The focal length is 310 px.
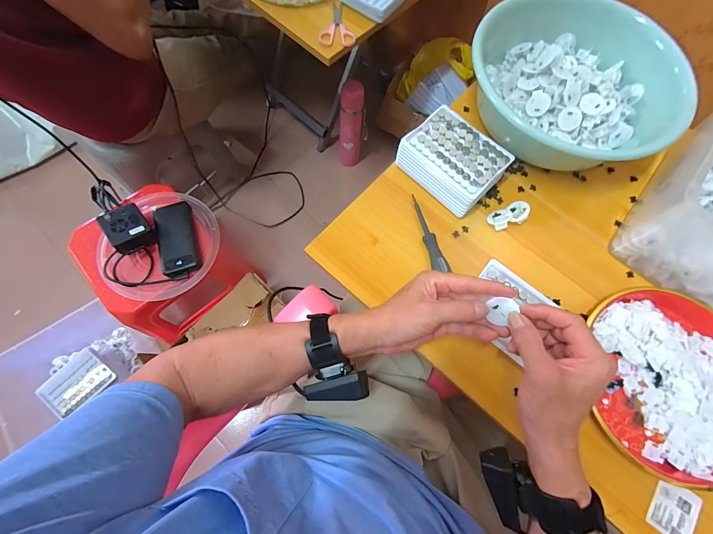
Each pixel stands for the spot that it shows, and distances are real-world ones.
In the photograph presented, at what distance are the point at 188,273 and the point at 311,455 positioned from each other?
0.43m

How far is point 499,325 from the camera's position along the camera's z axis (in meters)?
0.32

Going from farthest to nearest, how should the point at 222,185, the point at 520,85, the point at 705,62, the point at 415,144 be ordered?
the point at 222,185, the point at 705,62, the point at 520,85, the point at 415,144

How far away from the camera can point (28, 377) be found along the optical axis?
2.116 ft

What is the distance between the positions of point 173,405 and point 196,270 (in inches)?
14.25

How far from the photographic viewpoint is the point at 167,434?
0.27 metres

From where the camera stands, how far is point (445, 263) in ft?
1.36

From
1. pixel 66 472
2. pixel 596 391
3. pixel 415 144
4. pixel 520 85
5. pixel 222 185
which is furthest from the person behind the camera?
pixel 222 185

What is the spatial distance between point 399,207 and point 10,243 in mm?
1091

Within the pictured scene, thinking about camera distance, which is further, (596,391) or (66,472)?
(596,391)

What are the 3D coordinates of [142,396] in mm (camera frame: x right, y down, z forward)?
(-186, 113, 273)

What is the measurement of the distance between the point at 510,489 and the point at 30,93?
0.90 meters

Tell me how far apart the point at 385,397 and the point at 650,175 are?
514mm

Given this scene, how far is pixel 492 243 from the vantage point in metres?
0.44

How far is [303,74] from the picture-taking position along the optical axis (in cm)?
91.8

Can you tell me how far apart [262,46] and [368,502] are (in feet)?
3.74

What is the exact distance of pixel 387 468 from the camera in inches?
13.16

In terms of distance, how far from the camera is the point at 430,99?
0.90 meters

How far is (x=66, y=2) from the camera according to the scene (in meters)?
0.38

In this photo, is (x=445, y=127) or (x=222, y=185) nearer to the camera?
(x=445, y=127)

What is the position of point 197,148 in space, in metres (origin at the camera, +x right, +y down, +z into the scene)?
(-0.408, -0.304, 0.809)

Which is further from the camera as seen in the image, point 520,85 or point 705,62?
point 705,62

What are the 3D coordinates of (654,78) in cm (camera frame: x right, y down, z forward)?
(41.8, -26.4, 44.1)
